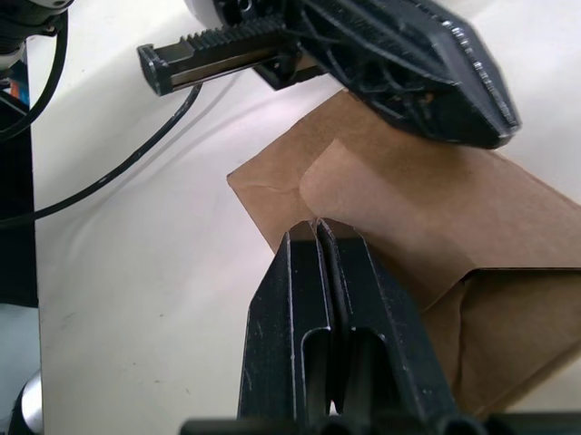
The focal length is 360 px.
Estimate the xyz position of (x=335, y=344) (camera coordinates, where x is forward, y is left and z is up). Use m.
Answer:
(0.063, -0.008, -0.023)

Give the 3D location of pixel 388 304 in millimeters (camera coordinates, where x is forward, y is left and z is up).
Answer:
(65, -18, -16)

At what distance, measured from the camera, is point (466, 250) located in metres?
0.085

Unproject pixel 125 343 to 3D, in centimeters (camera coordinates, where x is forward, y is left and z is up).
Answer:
(17.0, 8.0, -6.2)

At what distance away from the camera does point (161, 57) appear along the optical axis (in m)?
0.103

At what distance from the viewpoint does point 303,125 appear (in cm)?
12.4

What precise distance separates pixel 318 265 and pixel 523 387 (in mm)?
50

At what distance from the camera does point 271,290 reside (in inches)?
2.70

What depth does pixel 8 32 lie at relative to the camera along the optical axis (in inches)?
7.29

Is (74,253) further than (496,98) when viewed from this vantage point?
Yes

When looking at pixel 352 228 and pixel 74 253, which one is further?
pixel 74 253

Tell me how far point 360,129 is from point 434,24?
36mm

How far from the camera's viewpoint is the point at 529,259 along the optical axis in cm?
7.9

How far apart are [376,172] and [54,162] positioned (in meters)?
0.264

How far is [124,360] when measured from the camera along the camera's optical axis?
0.166m

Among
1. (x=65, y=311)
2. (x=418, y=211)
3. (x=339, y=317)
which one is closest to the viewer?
(x=339, y=317)

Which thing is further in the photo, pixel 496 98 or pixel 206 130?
pixel 206 130

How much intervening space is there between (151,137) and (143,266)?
9.8cm

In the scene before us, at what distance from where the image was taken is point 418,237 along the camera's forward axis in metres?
0.090

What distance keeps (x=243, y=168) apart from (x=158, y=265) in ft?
0.298

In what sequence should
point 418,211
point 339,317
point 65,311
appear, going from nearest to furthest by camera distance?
point 339,317 → point 418,211 → point 65,311

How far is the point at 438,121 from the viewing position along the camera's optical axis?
0.293ft

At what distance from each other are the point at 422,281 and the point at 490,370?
23mm
